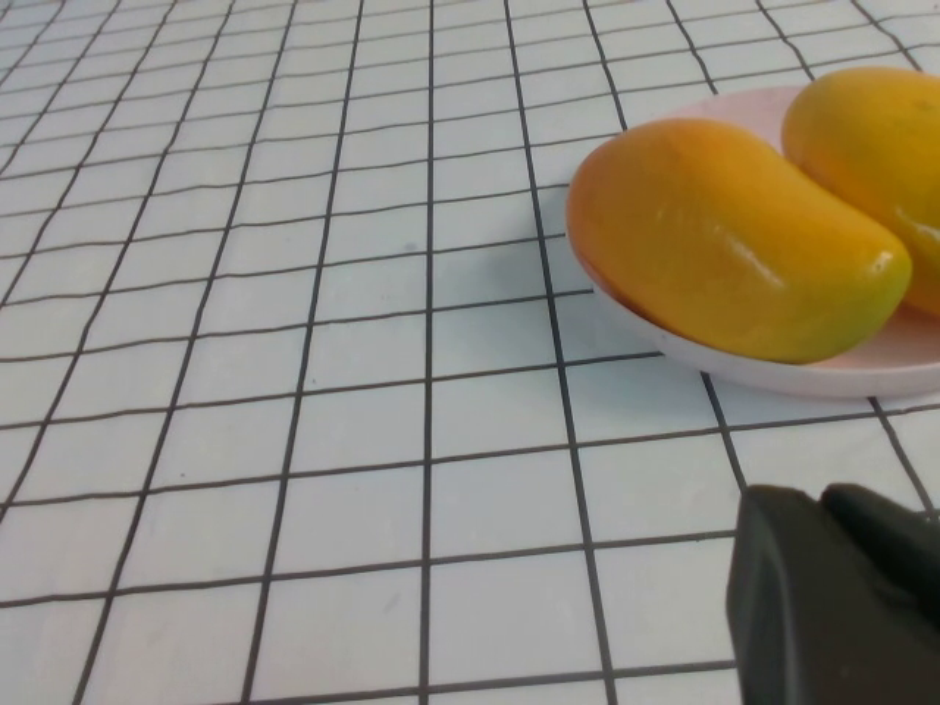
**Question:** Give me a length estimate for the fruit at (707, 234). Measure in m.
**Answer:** Around 0.117 m, longest side.

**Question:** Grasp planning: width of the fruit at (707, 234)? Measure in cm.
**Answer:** Around 6.5 cm across.

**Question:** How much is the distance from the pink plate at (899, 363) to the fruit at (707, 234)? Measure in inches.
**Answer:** Somewhere around 3.2 in.

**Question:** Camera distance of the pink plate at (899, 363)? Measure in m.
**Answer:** Depth: 0.296 m.

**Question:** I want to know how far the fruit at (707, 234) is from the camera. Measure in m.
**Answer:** It's roughly 0.280 m from the lens.

